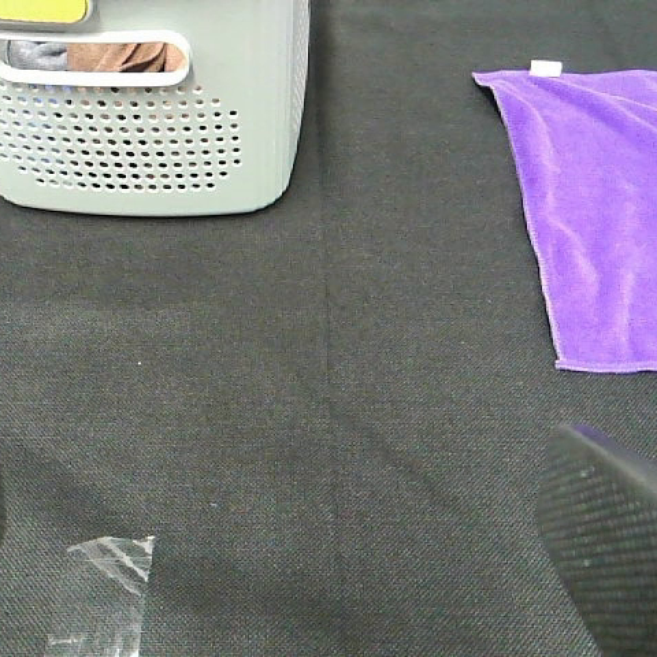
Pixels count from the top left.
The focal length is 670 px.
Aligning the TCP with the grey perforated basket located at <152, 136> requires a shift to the left.
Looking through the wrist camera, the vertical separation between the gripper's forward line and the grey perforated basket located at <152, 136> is 1.5cm up.
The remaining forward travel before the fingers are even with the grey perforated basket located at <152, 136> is 34.6cm.
